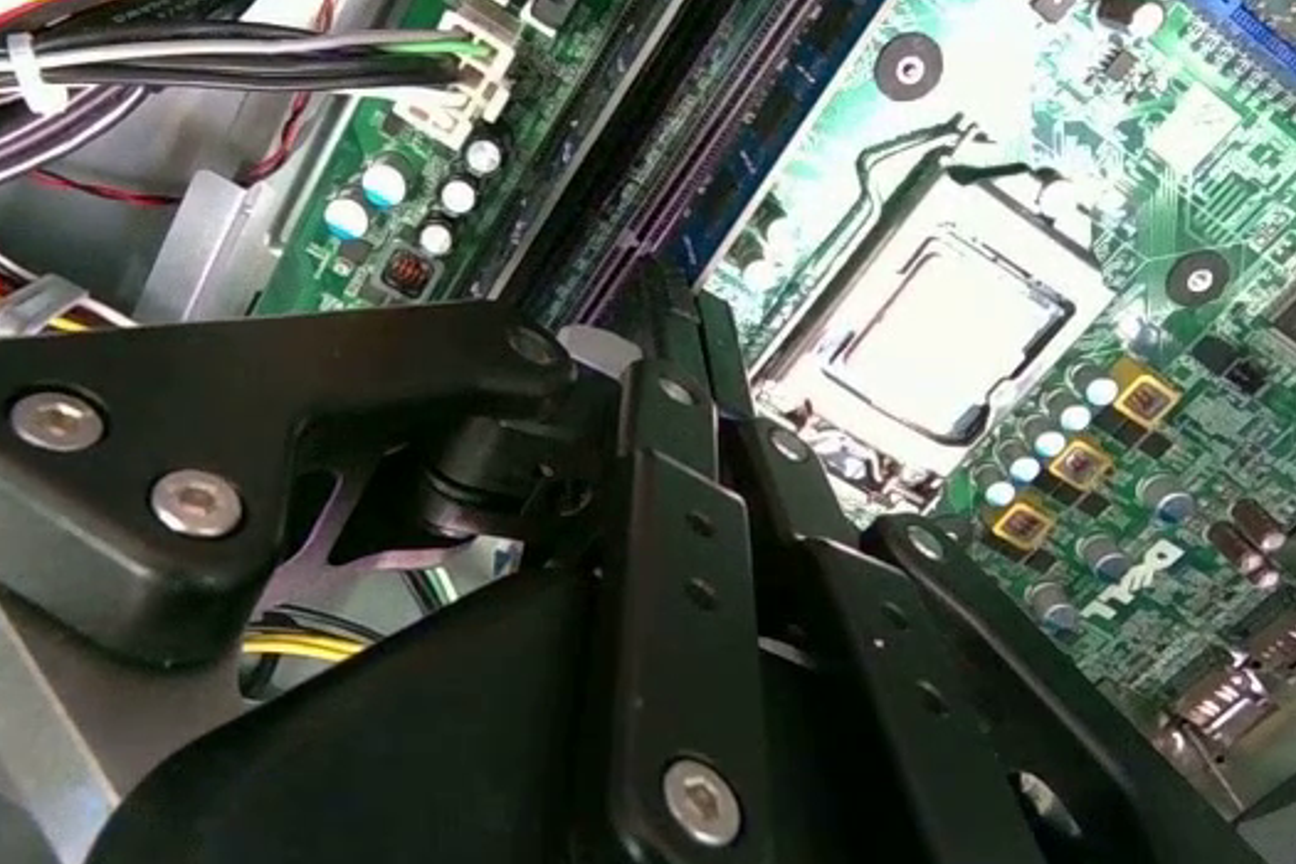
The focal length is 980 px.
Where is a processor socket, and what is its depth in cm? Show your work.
Pixel: (963, 297)
Edges: (845, 430), (1035, 213)
Size in the image = √((1035 − 845)² + (430 − 213)²) = 288 px
True size ≈ 5.5 cm
Distance = focal length × true size ÷ size in the image = 980 × 5.5 ÷ 288 = 18.7 cm
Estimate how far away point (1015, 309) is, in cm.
19.0
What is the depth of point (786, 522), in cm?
10.8
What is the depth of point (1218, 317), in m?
0.197
